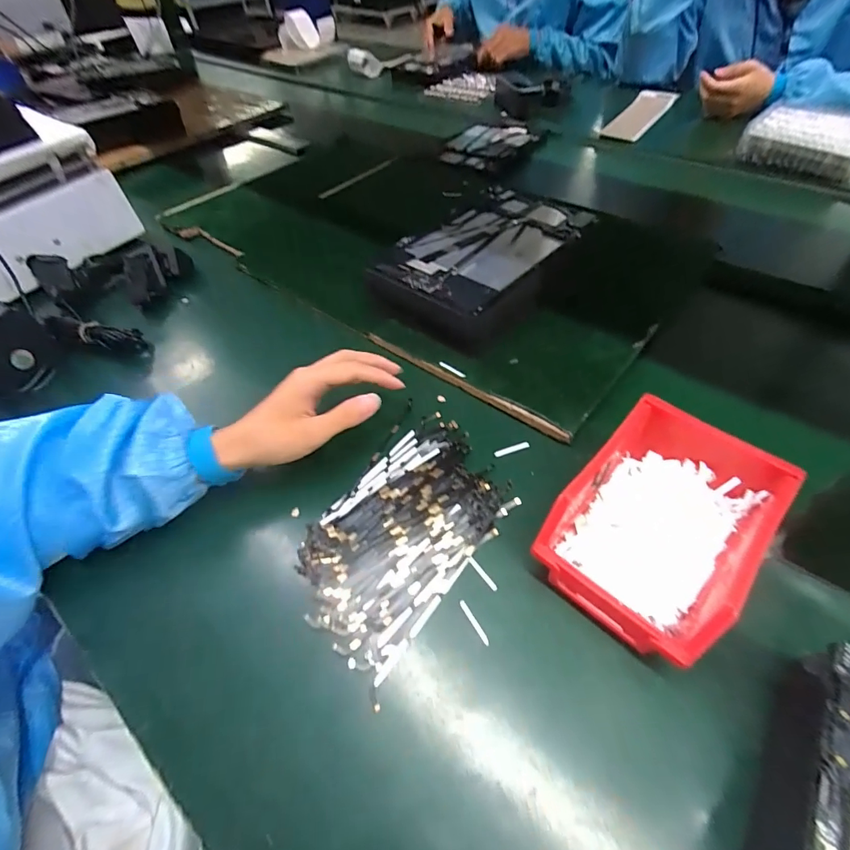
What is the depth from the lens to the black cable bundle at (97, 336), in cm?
49.4
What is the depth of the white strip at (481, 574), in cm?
32.3
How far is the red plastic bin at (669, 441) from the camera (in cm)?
30.4
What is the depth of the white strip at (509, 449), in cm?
39.2
